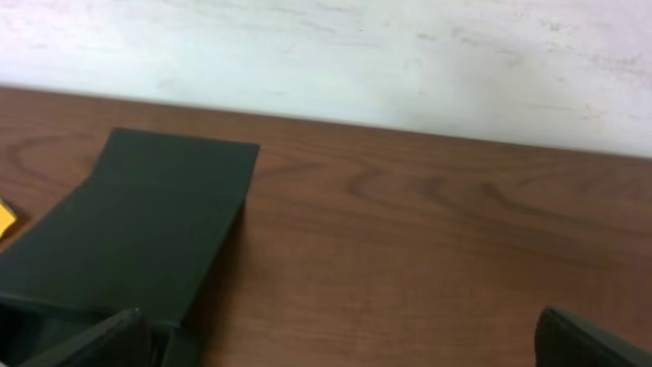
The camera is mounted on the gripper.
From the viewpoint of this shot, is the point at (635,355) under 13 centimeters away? Yes.
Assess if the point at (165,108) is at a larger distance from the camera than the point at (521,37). Yes.
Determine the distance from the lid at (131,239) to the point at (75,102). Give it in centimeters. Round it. 27 centimeters.
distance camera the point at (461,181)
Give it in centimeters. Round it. 49 centimeters.
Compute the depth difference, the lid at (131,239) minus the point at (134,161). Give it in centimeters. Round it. -10 centimeters.
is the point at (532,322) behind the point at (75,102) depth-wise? No.
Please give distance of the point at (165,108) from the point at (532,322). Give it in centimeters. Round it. 53 centimeters.
